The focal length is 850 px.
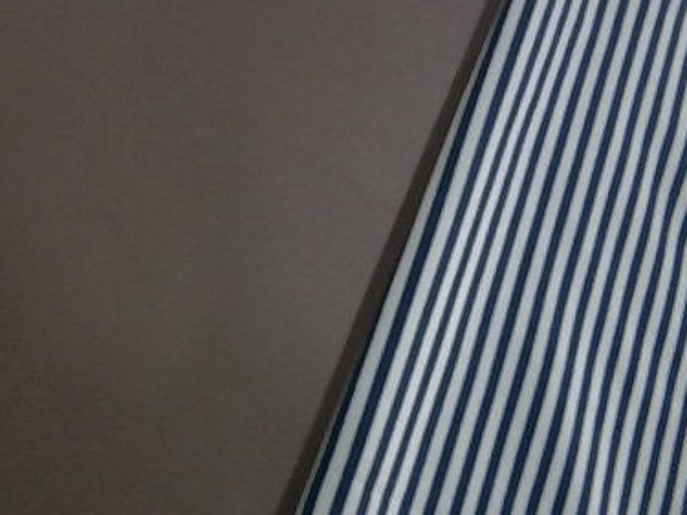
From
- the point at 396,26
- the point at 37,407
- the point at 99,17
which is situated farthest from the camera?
the point at 396,26

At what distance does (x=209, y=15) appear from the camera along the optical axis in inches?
7.94

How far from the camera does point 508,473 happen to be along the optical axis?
203 mm

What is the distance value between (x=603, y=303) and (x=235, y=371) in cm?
10.0

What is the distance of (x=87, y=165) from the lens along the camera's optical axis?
18.5 centimetres

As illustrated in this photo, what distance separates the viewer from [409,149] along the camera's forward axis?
0.21 m

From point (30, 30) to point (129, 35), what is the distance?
2.1cm

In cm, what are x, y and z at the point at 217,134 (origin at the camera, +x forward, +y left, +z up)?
(19.6, 2.9, 2.8)

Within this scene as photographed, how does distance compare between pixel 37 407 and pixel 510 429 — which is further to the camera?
pixel 510 429

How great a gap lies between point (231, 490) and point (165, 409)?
0.073 feet

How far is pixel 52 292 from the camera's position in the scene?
177 mm

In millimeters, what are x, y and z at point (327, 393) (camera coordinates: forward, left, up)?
(191, 4, -31)

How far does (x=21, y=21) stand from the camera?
0.19m

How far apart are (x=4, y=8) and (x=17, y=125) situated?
0.03m

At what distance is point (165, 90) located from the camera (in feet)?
0.64

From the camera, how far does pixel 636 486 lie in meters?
0.21

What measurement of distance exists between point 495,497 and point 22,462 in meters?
0.11

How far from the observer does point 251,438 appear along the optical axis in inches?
7.20

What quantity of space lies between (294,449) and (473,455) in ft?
0.15

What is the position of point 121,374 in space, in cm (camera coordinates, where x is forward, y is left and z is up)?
(17.8, 4.7, -2.5)

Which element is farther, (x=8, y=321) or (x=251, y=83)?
(x=251, y=83)

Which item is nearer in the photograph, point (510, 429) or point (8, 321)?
point (8, 321)

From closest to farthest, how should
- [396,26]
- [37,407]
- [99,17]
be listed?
[37,407] < [99,17] < [396,26]
